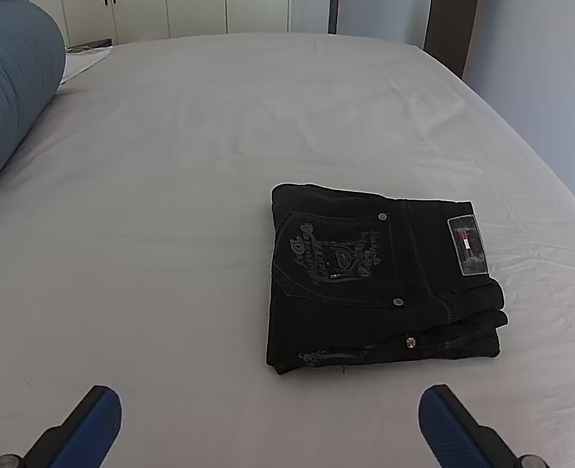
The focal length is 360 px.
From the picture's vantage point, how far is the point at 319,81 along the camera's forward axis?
3.137ft

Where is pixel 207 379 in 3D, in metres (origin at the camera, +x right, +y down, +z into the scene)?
(-0.075, 0.137, 0.320)

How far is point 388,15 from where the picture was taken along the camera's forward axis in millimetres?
3418

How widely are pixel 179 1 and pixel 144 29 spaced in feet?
1.30

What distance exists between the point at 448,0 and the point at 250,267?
3289 millimetres

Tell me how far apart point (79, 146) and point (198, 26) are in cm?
246.4

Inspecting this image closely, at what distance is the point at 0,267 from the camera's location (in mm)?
411

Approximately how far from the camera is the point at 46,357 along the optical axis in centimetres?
31.6

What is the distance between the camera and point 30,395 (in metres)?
0.28

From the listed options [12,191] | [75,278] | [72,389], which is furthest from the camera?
[12,191]

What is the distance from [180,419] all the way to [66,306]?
20.6cm

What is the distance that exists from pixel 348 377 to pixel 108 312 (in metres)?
0.27

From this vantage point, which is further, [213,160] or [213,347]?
[213,160]

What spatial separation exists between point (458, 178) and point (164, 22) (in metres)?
2.88

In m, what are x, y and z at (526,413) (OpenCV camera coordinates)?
(0.257, 0.176, 0.288)

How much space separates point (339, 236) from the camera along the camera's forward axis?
403mm

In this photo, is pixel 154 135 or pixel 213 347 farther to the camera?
pixel 154 135

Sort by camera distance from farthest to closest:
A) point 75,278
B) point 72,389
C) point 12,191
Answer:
1. point 12,191
2. point 75,278
3. point 72,389

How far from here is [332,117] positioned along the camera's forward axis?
0.76 metres

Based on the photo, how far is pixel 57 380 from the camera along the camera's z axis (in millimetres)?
299

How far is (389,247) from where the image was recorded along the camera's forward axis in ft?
1.30

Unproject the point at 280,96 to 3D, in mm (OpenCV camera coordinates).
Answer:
(-14, -343, 859)

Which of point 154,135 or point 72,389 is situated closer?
point 72,389
